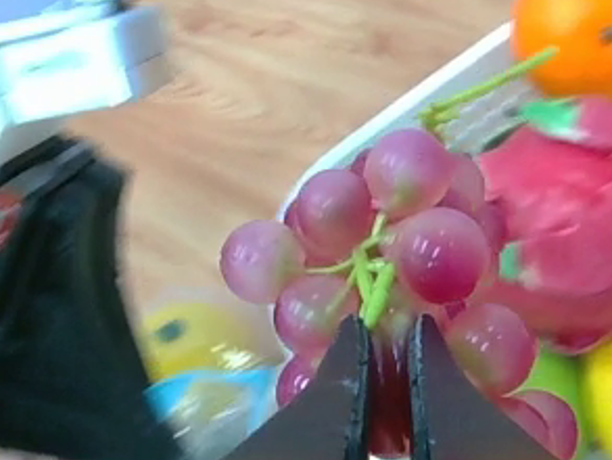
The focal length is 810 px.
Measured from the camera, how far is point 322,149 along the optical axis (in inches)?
21.77

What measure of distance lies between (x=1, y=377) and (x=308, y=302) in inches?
6.85

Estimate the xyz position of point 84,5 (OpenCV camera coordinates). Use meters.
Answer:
(-0.062, -0.064, 0.239)

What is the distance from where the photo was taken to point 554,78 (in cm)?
37.1

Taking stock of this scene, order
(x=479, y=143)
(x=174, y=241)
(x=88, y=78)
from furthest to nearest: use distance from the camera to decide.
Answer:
(x=174, y=241), (x=479, y=143), (x=88, y=78)

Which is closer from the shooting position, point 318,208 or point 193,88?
point 318,208

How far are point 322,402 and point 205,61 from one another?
587 millimetres

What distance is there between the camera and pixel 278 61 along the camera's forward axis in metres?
0.624

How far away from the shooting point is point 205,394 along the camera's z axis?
307 mm

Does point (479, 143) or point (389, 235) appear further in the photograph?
point (479, 143)

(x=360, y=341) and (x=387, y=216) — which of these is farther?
(x=387, y=216)

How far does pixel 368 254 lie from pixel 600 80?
0.834 feet

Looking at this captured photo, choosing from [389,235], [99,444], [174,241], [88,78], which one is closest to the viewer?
[389,235]

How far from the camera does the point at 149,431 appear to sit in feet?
0.983

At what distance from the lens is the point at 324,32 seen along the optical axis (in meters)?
0.621

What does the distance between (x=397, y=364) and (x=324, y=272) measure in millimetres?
31

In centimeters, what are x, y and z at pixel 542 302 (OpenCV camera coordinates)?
(8.7, 2.7, 29.1)

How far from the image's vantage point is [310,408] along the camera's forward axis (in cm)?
10.0

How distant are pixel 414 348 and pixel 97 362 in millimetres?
192

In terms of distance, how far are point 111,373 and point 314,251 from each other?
0.515 ft

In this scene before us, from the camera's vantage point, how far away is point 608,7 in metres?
0.351

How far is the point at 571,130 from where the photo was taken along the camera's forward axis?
28.4cm

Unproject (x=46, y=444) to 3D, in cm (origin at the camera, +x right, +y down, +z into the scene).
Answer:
(-9.2, 7.6, 30.0)
